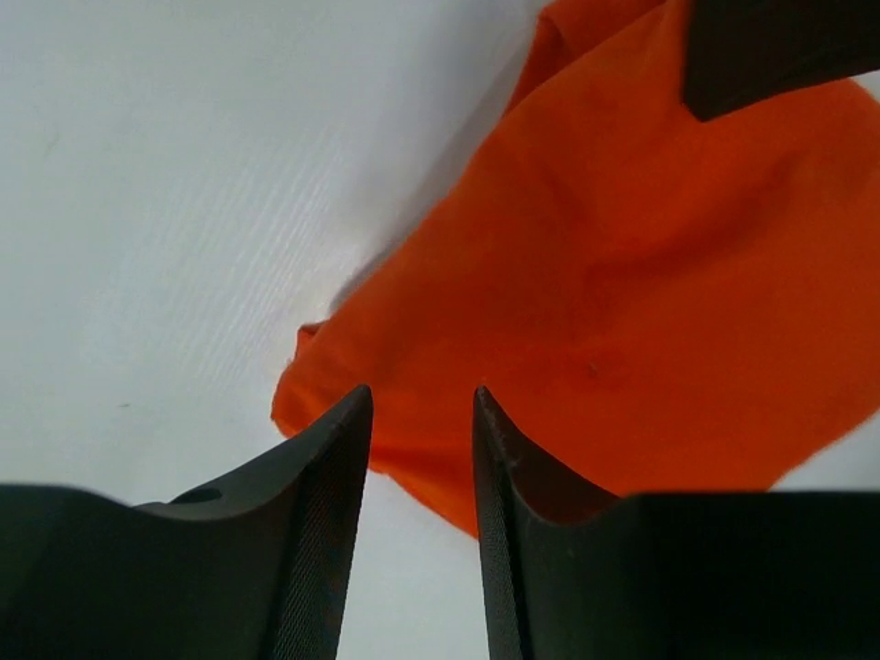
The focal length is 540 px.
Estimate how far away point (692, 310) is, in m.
0.21
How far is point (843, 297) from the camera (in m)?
0.20
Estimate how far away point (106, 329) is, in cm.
24.6
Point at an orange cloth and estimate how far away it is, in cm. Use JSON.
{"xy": [655, 278], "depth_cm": 20.4}
